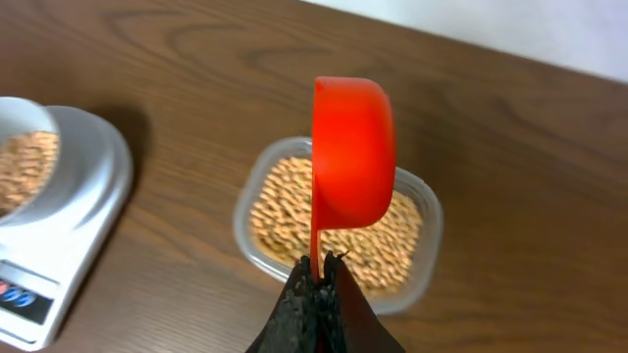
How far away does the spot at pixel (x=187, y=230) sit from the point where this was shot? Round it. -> 33 centimetres.
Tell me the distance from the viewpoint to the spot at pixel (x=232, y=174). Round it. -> 34 centimetres.
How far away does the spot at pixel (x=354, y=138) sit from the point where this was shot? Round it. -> 10 centimetres.
